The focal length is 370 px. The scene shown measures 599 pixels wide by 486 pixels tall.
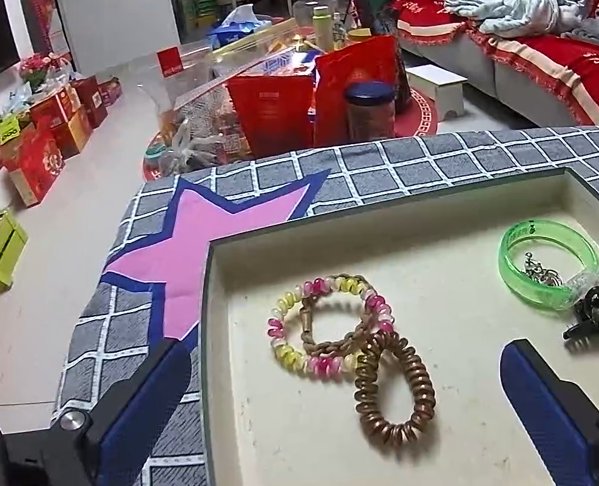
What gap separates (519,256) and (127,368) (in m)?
0.28

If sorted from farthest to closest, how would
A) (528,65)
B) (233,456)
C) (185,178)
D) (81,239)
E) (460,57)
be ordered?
(460,57)
(81,239)
(528,65)
(185,178)
(233,456)

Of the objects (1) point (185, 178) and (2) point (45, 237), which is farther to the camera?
(2) point (45, 237)

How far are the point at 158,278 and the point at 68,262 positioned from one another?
1.27 meters

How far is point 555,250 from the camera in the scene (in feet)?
0.75

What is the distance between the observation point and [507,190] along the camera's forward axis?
0.25 meters

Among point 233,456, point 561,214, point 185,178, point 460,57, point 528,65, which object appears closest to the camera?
point 233,456

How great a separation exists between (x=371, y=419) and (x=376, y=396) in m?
0.01

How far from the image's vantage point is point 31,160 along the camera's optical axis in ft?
5.35

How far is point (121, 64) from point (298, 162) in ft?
15.14

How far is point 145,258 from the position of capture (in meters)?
0.30

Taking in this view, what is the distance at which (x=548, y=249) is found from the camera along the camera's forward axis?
230 millimetres

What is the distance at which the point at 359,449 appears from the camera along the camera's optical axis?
0.536ft

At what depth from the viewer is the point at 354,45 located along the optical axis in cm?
65.9

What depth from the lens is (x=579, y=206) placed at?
9.52 inches

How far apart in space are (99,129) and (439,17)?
2303 millimetres

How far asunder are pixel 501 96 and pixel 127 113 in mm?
2462

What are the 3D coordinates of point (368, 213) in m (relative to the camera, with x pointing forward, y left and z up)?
(0.251, -0.047, 0.020)

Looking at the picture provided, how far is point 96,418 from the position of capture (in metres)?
0.07

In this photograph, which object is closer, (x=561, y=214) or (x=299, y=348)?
(x=299, y=348)

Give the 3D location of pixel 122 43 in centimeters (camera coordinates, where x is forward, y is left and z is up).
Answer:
(368.4, 220.5, 233.9)

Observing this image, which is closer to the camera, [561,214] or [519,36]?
[561,214]

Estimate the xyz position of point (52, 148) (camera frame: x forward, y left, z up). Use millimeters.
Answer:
(1849, 1505, 544)
